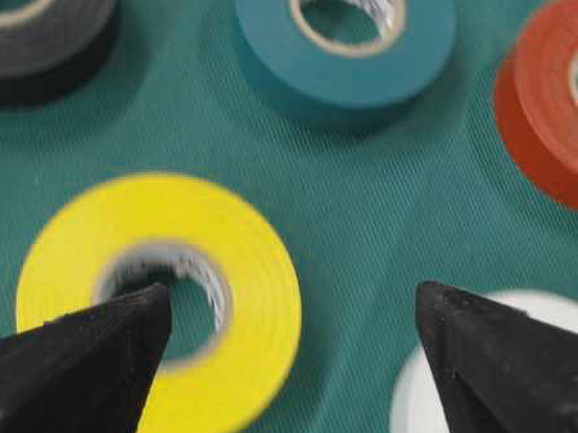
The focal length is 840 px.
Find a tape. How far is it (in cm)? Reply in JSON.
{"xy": [320, 81], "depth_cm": 25.1}
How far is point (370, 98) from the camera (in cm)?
25.2
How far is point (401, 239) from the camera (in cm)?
25.8
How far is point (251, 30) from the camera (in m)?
0.252
